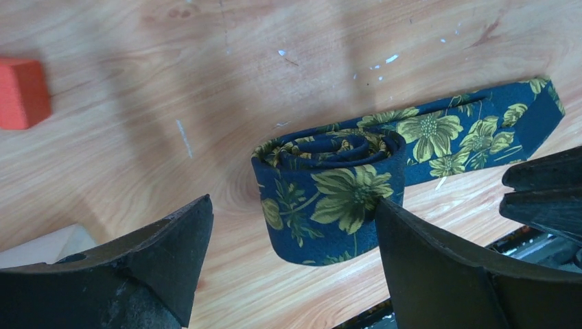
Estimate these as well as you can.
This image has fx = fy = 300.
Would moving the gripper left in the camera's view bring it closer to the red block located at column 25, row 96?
yes
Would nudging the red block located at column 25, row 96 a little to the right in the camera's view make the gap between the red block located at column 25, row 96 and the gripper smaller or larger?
smaller
